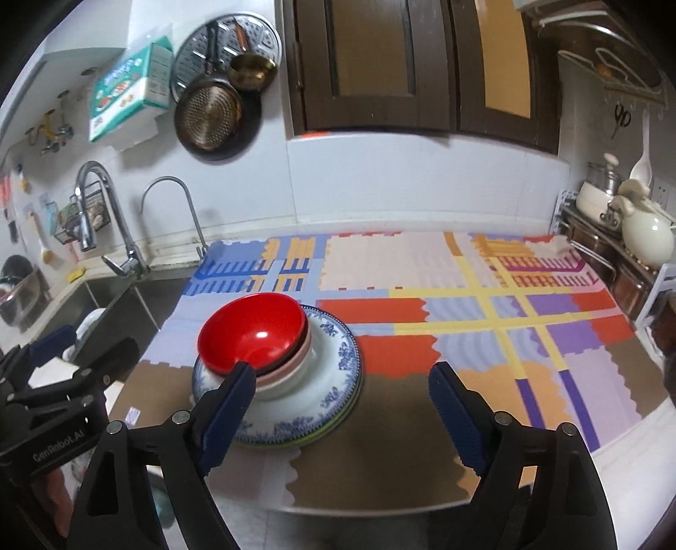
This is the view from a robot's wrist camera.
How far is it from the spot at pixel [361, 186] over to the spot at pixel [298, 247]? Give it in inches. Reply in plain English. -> Looks like 7.6 in.
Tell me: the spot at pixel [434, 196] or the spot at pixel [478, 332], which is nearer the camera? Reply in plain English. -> The closer one is the spot at pixel [478, 332].
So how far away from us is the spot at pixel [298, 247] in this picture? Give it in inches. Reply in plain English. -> Somewhere near 22.5 in.
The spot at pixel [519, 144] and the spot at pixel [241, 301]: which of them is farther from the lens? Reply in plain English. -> I think the spot at pixel [519, 144].
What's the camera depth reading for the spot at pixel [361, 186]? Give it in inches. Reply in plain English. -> 21.5 in.
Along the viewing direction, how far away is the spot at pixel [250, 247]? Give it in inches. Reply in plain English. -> 23.0 in.
